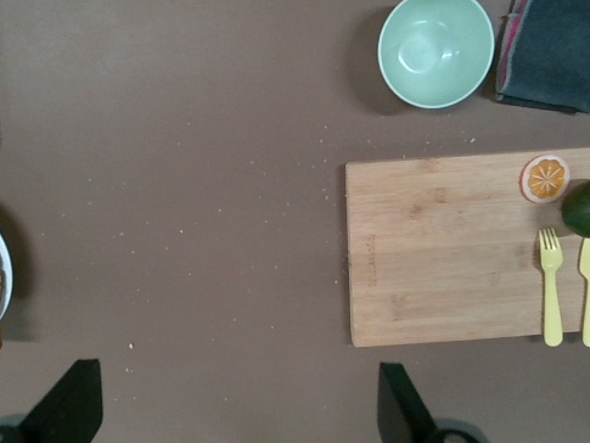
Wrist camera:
Input: Give me the difference in range between the spot at pixel (501,318) and the spot at pixel (9,18), the first being farther.
A) 0.104 meters B) 0.187 meters
Output: A
Input: Do you think the spot at pixel (485,366) or the spot at pixel (299,10) is closer to the camera?
A) the spot at pixel (485,366) B) the spot at pixel (299,10)
Output: B
Input: Depth to the spot at pixel (147,376), please.
A) 1.359 meters B) 0.137 meters C) 0.632 meters D) 0.294 meters
Output: C
Input: Let me check the distance from the spot at pixel (485,366) to the spot at pixel (299,10).
A) 1.491 meters B) 2.546 meters C) 0.874 meters D) 0.512 meters
Output: D
Input: What's the distance from my viewpoint to the spot at pixel (173,363)?
A) 0.628 meters B) 1.192 meters
Output: A
Input: Depth to the spot at pixel (352,335), please.
A) 1.266 meters B) 0.610 meters
Output: B
